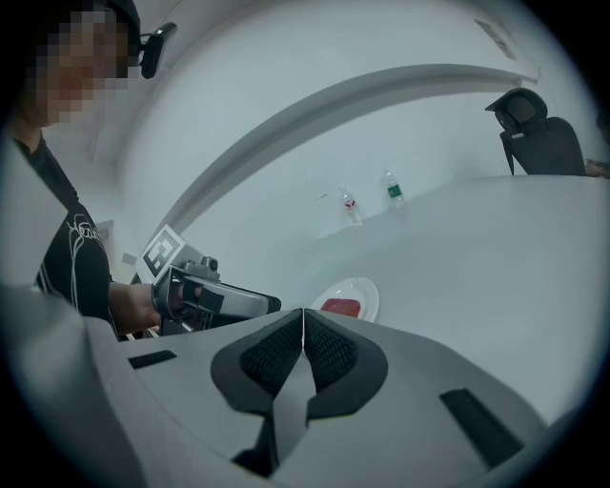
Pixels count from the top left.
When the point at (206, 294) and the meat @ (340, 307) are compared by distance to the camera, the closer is the point at (206, 294).
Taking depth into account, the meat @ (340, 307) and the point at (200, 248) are 1.316 metres apart.
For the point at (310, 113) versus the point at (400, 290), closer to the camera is the point at (400, 290).
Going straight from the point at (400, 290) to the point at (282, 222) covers 0.796 metres.
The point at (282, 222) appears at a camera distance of 0.910 metres.
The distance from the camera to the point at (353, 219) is 0.780 metres.
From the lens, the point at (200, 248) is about 1.097 metres away.
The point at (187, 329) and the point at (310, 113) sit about 1.046 metres from each other.
